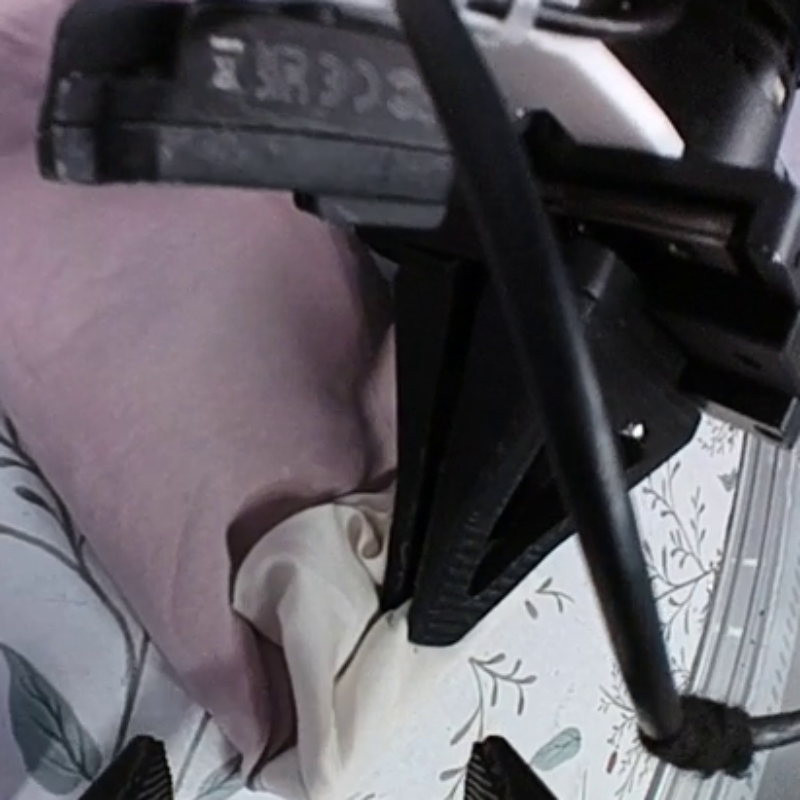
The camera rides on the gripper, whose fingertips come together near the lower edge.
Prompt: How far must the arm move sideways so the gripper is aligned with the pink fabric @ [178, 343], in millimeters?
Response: Left: 27 mm.

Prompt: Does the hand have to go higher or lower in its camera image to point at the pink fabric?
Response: Up.

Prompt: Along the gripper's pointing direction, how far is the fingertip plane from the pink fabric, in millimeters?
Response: 58 mm.

